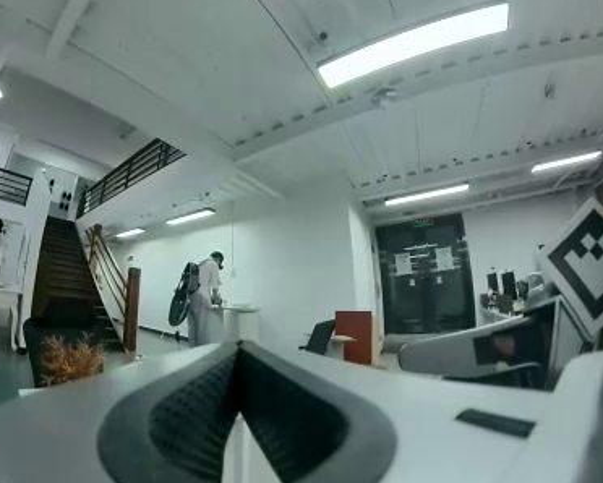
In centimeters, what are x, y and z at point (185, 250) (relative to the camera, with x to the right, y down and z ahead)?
(-220.7, 19.7, 434.0)

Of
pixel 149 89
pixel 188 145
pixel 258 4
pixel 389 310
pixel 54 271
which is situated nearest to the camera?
pixel 258 4

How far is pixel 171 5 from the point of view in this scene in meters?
0.949

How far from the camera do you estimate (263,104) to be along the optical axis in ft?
6.506

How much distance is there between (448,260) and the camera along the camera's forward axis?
4.979 metres

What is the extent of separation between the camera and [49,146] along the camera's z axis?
12.836 ft

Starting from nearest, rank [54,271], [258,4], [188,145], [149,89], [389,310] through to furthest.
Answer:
[258,4]
[149,89]
[188,145]
[54,271]
[389,310]

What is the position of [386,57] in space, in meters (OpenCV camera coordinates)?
(0.540, -1.023, 1.206)

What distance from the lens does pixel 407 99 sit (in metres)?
1.824

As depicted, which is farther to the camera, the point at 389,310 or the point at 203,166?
the point at 389,310

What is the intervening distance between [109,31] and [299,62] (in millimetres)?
1387

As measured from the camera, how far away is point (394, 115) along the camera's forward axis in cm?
229.8

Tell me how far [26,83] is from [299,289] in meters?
6.744

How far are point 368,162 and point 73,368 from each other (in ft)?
11.375

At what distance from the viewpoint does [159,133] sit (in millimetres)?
1789

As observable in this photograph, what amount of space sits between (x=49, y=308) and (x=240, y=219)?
10.465 ft

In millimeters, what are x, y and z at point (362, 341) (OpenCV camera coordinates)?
(720, 1132, 2786)

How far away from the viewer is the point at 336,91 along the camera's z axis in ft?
6.280

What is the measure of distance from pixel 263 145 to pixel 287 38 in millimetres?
1138

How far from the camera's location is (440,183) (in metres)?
3.491

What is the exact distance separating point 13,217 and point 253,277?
514.9cm

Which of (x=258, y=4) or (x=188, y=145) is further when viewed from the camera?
(x=188, y=145)

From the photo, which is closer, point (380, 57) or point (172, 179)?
point (380, 57)
